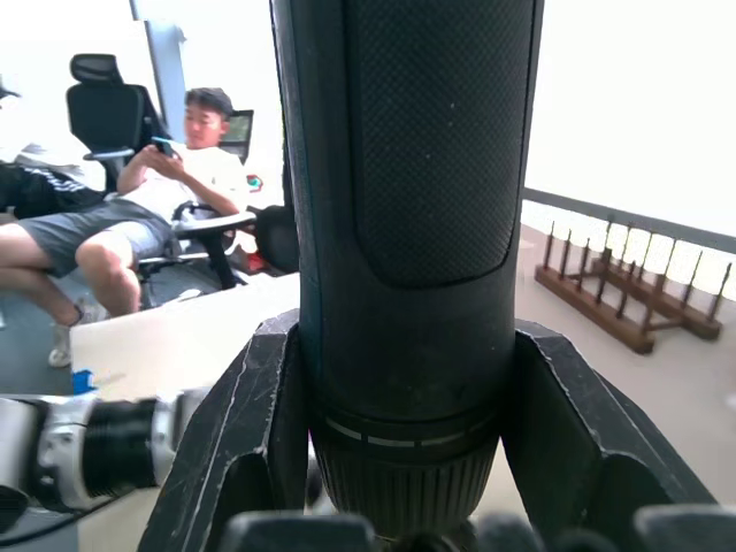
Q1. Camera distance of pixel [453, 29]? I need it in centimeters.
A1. 5.3 cm

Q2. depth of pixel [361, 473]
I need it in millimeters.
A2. 79 mm

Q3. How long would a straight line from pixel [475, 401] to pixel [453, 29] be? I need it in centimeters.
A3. 5.5 cm

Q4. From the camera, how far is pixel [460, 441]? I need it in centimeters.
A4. 7.6 cm

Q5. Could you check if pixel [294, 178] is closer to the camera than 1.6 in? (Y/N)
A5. N

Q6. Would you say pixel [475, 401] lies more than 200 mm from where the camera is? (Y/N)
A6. N

